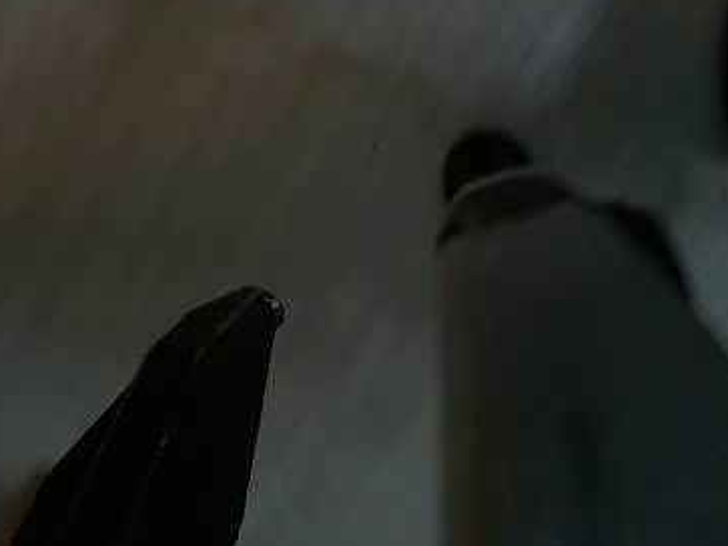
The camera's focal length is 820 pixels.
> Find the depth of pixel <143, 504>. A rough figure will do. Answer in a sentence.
From the lens, pixel <143, 504> is about 7 cm away.
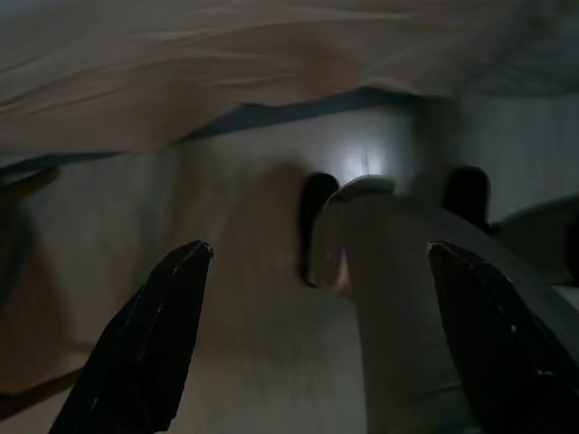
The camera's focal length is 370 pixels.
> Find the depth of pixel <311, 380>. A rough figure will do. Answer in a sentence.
From the lens, pixel <311, 380> is about 66 cm away.
